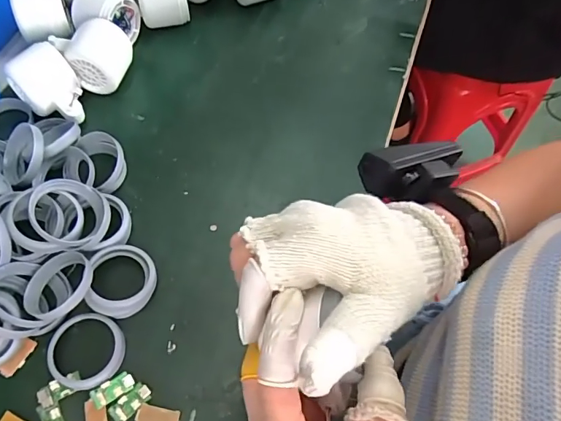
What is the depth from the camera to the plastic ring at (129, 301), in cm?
36.2
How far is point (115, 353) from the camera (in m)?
0.34
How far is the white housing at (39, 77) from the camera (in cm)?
42.8
